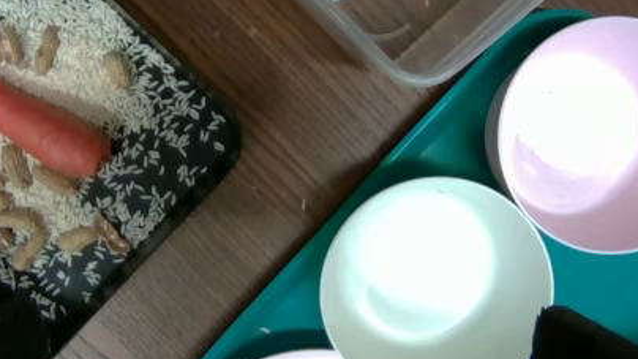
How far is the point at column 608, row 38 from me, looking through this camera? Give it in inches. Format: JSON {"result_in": 10.6}
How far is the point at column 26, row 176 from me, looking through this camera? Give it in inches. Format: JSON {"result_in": 11.2}
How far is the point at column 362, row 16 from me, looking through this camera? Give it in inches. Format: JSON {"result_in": 11.5}
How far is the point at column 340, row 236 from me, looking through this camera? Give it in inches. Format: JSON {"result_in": 10.5}
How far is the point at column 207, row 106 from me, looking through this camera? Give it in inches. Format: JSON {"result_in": 11.6}
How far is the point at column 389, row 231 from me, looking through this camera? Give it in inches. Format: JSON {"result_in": 11.8}
